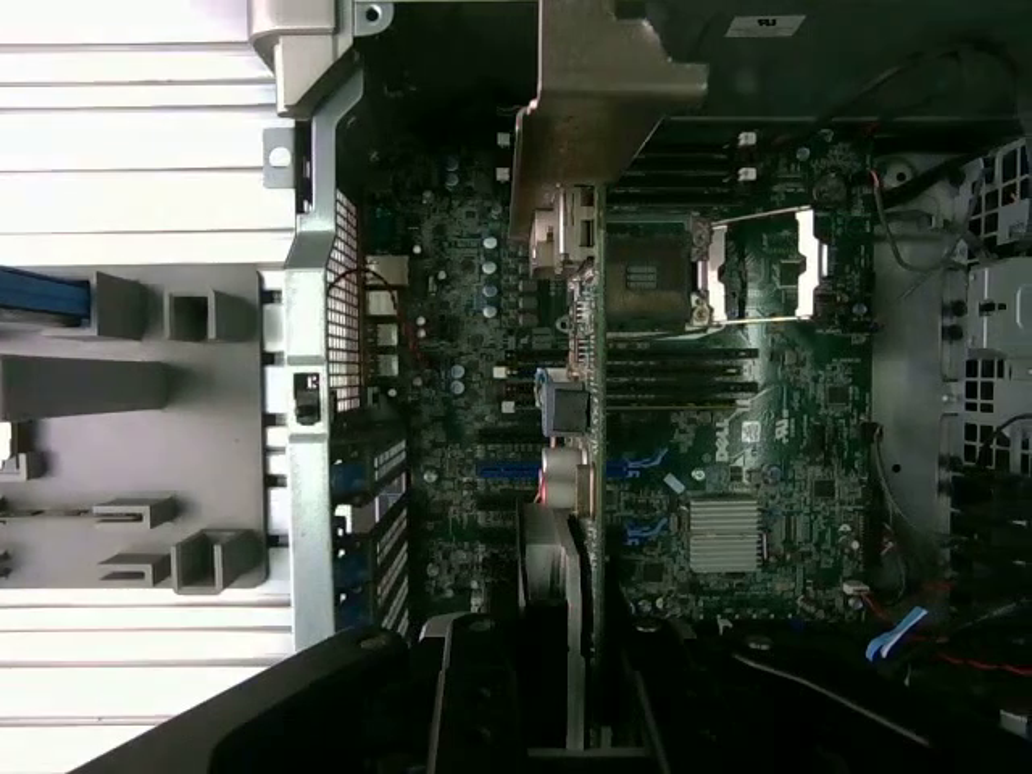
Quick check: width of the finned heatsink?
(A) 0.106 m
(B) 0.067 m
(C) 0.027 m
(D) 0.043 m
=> D
